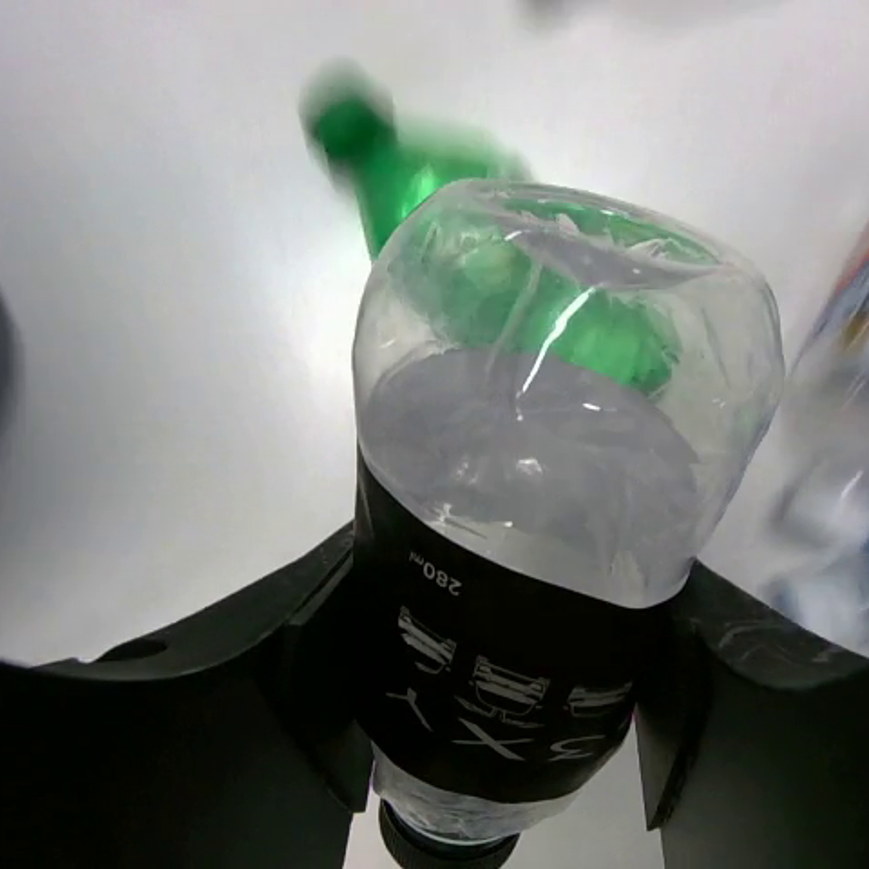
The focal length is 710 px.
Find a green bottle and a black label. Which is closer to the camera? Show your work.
Green bottle: pixel (397, 163), depth ~ 24.6 cm
Black label: pixel (502, 678), depth ~ 9.1 cm
Comparison: 9.1 < 24.6
Closer to the camera: black label
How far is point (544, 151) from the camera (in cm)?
28.0
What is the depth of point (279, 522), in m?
0.289
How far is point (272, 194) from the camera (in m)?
0.280
